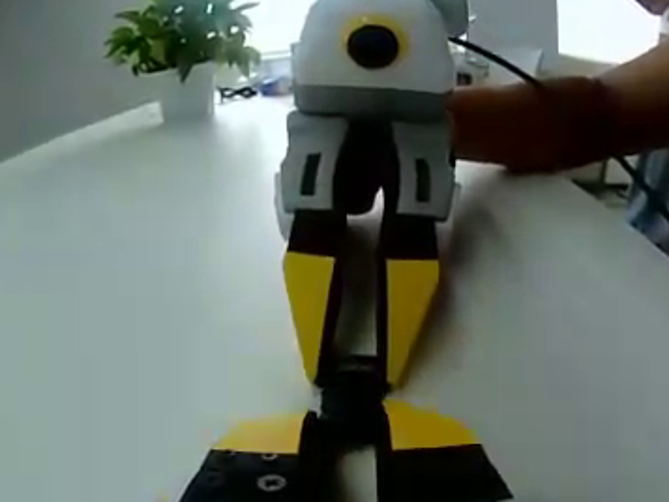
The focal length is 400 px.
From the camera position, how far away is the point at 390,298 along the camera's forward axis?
0.157 m

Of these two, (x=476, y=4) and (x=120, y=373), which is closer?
(x=120, y=373)

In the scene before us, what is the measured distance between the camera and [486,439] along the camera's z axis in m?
0.119

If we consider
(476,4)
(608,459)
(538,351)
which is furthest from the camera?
(476,4)

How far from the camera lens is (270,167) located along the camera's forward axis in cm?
42.2

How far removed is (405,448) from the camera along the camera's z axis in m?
0.086

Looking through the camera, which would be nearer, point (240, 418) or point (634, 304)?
point (240, 418)

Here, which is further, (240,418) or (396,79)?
(396,79)

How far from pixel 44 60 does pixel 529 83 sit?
9.277 feet

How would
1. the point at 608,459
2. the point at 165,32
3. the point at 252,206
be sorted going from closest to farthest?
the point at 608,459
the point at 252,206
the point at 165,32

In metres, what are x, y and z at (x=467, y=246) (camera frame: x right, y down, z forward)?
(0.083, -0.002, 0.240)

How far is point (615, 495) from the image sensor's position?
86mm

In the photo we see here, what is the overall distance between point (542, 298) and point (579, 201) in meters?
0.161

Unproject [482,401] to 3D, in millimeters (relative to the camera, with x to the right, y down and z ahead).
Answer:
(55, 57, 134)

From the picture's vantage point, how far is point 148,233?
29.0 cm

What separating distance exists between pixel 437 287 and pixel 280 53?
7.453 ft

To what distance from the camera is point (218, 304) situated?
0.664 feet

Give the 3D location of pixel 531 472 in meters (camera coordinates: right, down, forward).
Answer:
(0.063, 0.073, 0.103)

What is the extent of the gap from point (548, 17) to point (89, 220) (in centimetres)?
253.2

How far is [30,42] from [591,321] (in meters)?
3.048

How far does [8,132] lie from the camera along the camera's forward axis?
206.1 cm

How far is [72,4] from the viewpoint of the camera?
173.6 cm

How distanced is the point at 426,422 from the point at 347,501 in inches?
1.48
